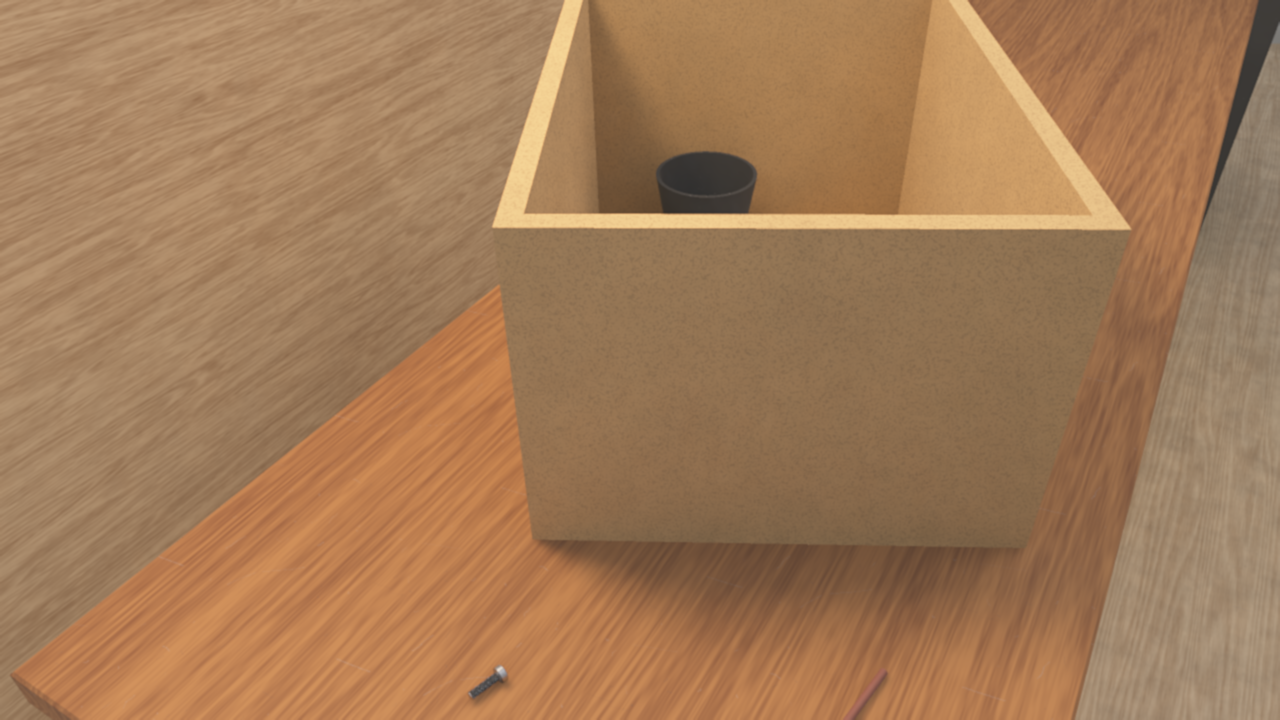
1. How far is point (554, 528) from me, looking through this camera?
Looks like 592 mm.
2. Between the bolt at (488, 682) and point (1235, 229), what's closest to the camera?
Looks like the bolt at (488, 682).
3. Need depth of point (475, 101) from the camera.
I'd say 1054 mm.
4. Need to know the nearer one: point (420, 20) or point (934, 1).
Point (934, 1) is in front.
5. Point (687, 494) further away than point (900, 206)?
Nope.
